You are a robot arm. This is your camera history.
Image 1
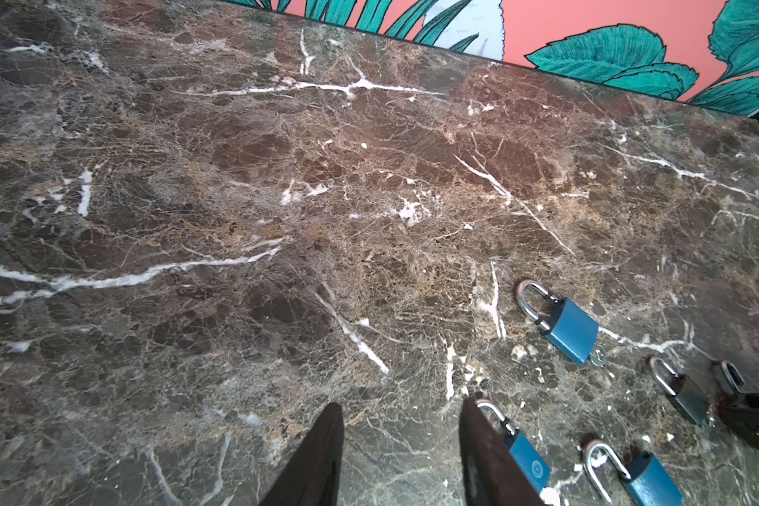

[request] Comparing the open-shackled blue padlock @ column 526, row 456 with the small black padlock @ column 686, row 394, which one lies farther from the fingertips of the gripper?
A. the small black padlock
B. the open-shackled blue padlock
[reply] A
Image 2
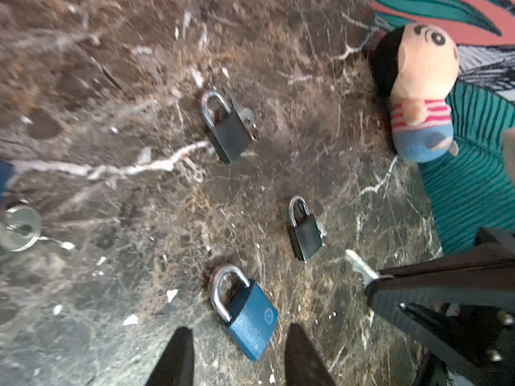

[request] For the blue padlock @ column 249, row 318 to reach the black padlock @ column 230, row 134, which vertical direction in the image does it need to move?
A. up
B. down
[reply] A
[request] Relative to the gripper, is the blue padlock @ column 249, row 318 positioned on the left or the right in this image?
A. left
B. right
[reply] B
